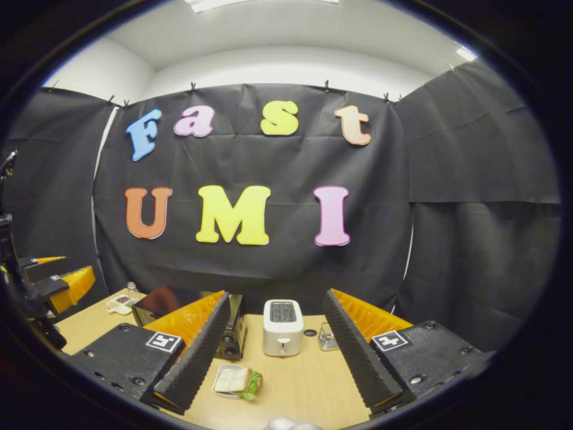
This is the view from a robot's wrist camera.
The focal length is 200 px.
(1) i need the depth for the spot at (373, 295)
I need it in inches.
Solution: 32.4in
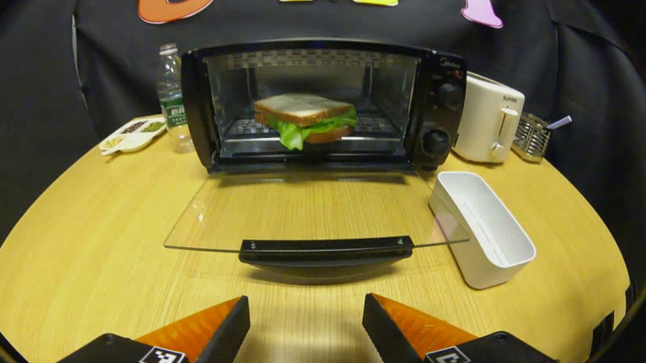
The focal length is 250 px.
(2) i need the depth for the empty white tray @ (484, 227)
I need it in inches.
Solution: 9.7in
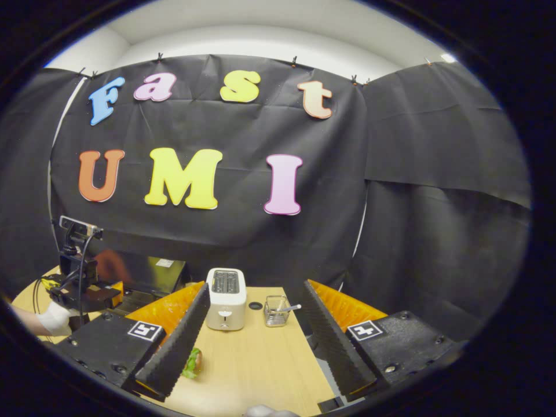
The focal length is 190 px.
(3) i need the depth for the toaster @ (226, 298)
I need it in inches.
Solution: 16.5in
